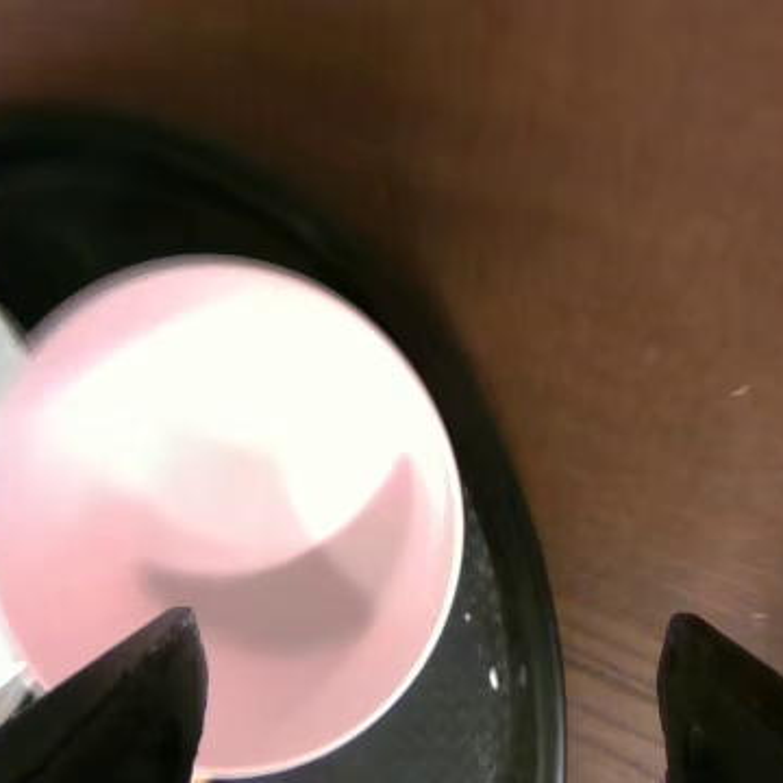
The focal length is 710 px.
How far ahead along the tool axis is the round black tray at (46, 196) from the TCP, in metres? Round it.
0.17 metres forward.
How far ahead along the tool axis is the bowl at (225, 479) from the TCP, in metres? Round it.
0.11 metres forward.
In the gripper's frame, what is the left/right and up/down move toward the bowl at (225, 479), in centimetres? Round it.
The alignment correction needed for the bowl at (225, 479) in the gripper's frame is 6 centimetres to the left and 4 centimetres down.
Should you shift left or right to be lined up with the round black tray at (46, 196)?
Confirmed: left.
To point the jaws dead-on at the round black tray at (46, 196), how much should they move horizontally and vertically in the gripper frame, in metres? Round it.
It's 0.13 metres to the left and 0.03 metres up.
